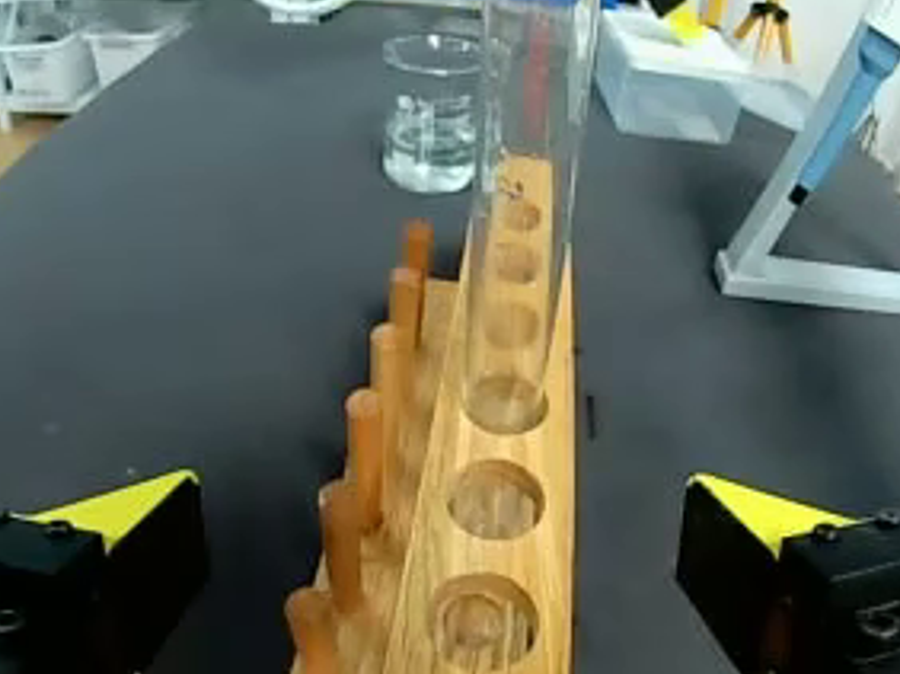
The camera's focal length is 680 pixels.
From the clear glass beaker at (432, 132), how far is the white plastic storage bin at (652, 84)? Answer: 201 mm
